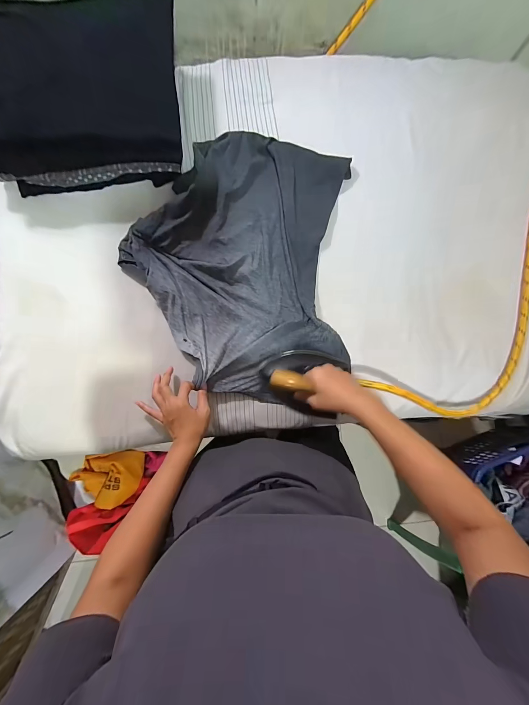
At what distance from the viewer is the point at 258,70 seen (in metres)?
0.588

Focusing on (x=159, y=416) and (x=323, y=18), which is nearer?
(x=159, y=416)

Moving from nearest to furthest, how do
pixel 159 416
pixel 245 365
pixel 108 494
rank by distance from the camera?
pixel 159 416
pixel 245 365
pixel 108 494

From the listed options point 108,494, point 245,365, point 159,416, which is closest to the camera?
point 159,416

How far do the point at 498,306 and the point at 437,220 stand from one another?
24.0cm

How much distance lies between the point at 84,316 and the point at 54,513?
0.857 metres

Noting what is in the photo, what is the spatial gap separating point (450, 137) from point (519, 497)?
0.825 m

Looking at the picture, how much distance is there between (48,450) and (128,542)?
12.13 inches

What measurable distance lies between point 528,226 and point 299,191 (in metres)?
0.509

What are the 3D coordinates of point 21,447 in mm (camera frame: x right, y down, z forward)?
(-468, 182, 534)

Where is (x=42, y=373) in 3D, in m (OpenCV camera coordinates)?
(-0.428, 0.041, 0.536)

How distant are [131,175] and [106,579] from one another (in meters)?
0.669

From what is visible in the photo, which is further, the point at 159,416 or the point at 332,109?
the point at 332,109

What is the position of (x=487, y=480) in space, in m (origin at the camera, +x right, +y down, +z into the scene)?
(0.531, 0.307, 0.662)

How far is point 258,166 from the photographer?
56.5cm

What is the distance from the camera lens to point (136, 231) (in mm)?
554

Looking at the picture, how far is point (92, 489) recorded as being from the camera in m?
1.032

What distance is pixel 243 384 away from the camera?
1.923ft

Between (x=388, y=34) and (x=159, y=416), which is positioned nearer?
(x=159, y=416)

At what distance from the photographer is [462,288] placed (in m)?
0.634

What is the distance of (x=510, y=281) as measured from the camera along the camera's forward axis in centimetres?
62.7

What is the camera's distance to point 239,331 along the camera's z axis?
23.19 inches

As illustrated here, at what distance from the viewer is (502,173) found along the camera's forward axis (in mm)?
588
